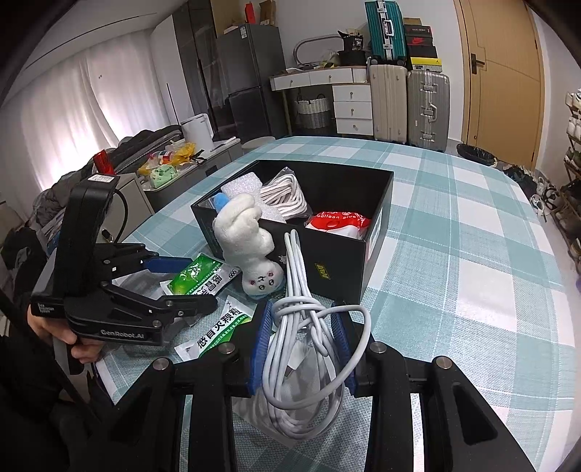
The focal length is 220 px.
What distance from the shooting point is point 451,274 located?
18.8 centimetres

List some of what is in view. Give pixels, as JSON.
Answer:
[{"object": "coiled white cable", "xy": [301, 349]}]

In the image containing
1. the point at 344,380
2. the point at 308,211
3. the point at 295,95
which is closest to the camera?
the point at 344,380

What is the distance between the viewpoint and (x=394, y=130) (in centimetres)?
154.3

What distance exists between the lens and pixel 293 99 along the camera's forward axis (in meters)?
1.95

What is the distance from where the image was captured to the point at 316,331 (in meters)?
0.10

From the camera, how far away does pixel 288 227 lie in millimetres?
156

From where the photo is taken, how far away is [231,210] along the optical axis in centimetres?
14.0

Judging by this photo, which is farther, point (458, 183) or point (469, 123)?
point (469, 123)

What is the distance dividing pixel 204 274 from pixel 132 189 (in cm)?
70.0

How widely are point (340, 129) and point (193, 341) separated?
81.11 inches

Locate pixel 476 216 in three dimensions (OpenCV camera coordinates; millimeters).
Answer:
(252, -51, 246)

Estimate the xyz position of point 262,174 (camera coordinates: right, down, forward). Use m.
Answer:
(-0.052, -0.101, 0.279)

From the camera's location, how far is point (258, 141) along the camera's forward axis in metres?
1.64

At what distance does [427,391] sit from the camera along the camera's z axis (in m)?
0.06

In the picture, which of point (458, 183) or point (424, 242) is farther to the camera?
point (458, 183)

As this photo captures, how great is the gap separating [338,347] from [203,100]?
315.8 centimetres

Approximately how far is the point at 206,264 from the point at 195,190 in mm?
291
